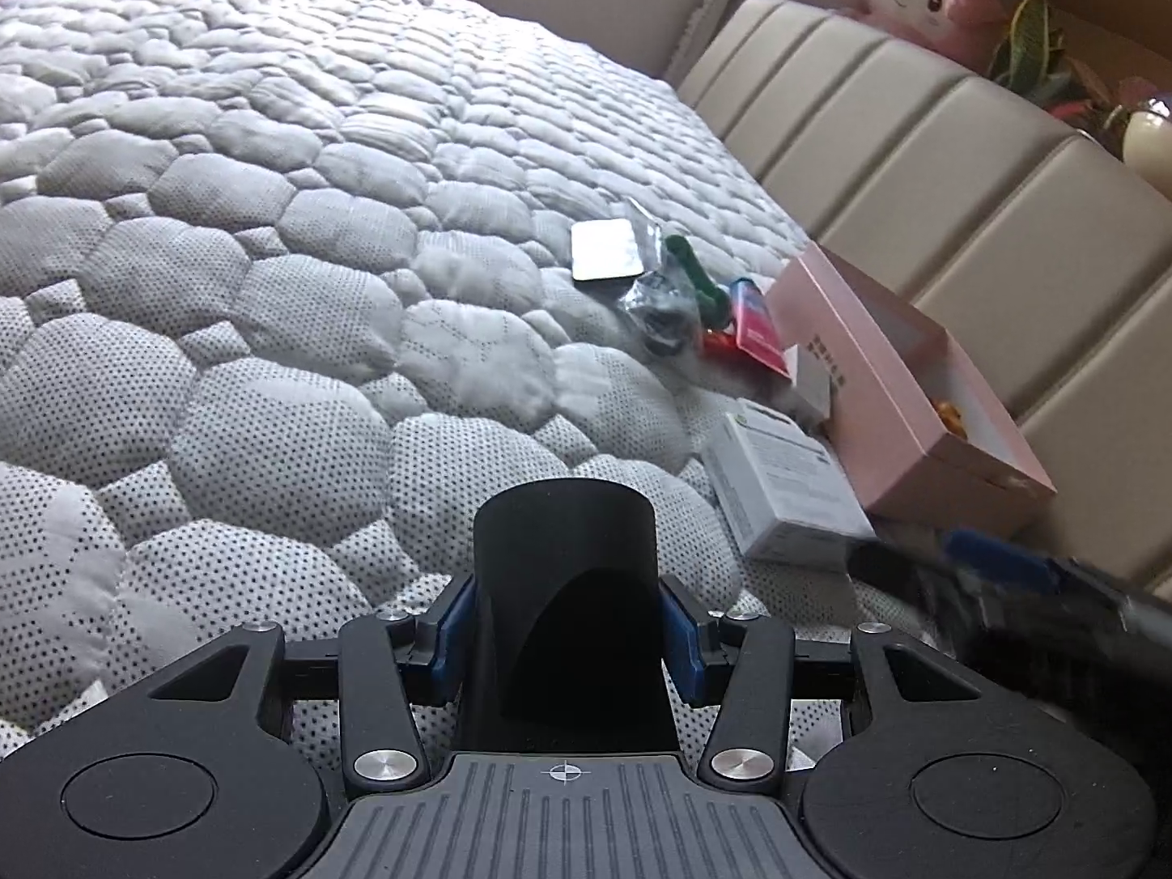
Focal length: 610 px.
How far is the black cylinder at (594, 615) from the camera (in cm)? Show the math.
Physical size: about 3.8 cm
Opposite edges: (477, 615), (660, 615)
Size in the image = 660 - 477 = 183 px
Distance = focal length * physical size / size in the image = 610 * 3.8 / 183 = 12.7 cm
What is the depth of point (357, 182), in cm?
30.4
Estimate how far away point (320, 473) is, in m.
0.175
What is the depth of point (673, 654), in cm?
11.3
